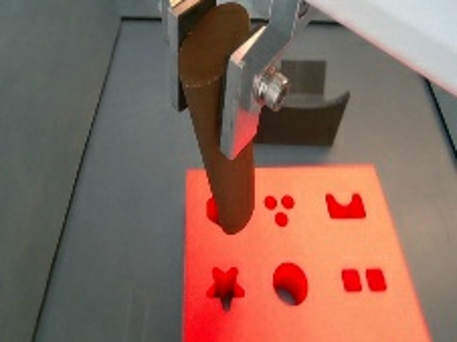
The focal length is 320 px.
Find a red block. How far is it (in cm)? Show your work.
Position in the image: (304, 320)
Edge pixels: (185, 300), (417, 300)
Span in the image = 417 - 185 = 232 px
Actual span ≈ 22.8 cm
Depth = focal length × actual span / span in the image = 320 × 22.8 / 232 = 31.4 cm
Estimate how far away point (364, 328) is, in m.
0.30
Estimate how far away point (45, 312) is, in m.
0.37
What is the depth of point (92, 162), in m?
0.47
